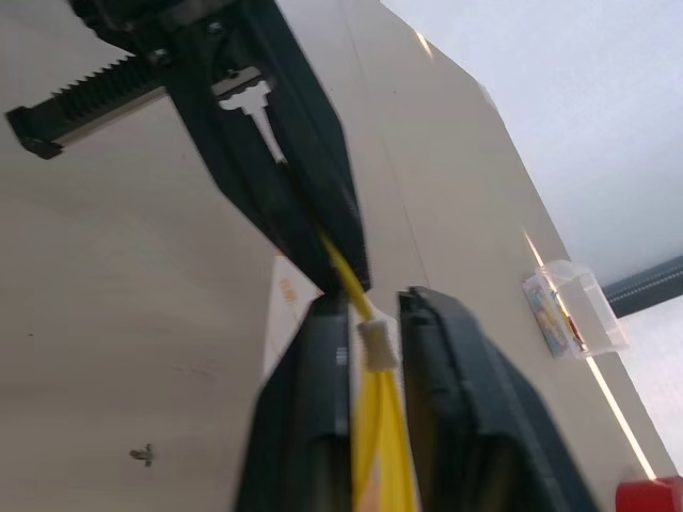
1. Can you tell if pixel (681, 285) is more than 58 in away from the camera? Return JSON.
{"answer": false}
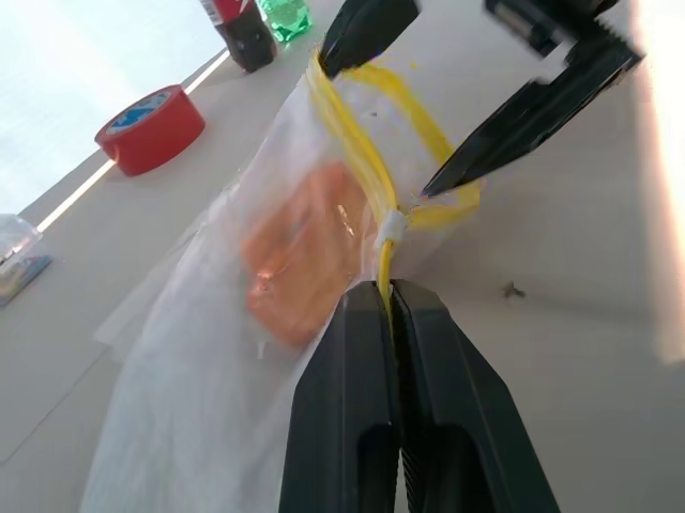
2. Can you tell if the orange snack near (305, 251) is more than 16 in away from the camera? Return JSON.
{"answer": false}
